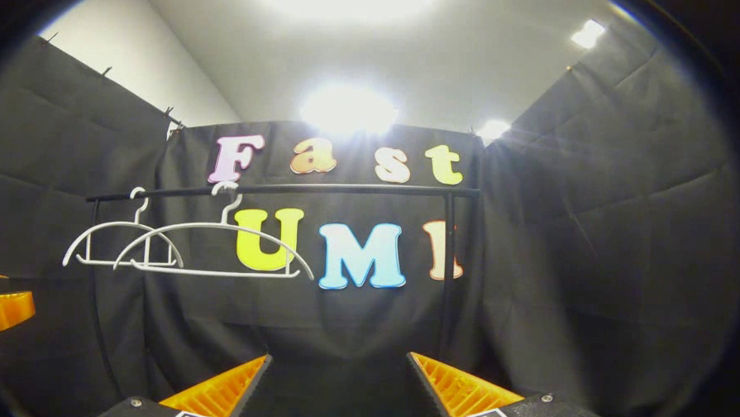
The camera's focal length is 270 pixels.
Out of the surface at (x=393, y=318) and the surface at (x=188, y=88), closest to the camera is the surface at (x=393, y=318).
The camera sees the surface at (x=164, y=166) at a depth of 43.3 inches.
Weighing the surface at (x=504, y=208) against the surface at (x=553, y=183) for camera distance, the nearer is the surface at (x=553, y=183).
